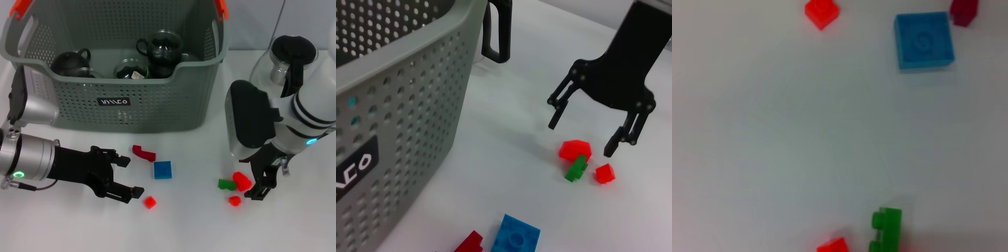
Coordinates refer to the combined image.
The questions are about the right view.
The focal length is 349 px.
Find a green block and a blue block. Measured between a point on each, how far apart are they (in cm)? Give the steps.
Green block: pixel (886, 236), depth ≈ 18.9 cm
Blue block: pixel (923, 40), depth ≈ 21.6 cm
Gap in the image plane ≈ 11.6 cm
Depth gap = 21.6 - 18.9 = 2.7 cm
Distance = √(gap in the image plane² + depth gap²) = √(11.6² + 2.7²) = 11.9 cm
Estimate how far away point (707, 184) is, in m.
0.20
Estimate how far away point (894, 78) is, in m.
0.22
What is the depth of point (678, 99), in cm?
21.3
